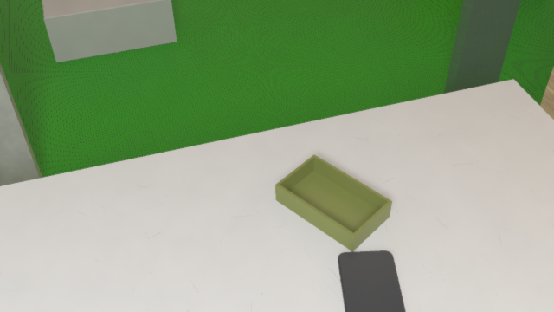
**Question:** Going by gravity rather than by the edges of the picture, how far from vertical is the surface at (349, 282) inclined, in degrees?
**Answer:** 90

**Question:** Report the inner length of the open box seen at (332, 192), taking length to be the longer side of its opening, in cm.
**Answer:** 13

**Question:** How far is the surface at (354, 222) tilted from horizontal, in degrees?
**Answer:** 0

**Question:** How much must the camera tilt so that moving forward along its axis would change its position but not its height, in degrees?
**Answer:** 43

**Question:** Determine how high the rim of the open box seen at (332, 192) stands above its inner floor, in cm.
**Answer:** 3

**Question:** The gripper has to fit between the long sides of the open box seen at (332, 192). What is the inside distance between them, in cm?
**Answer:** 8

